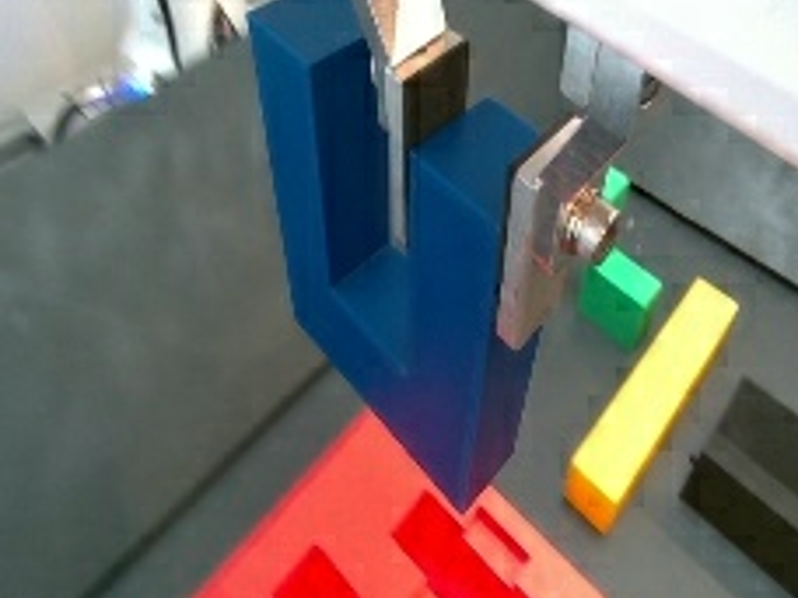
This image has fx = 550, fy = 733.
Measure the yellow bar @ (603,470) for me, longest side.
20.3 centimetres
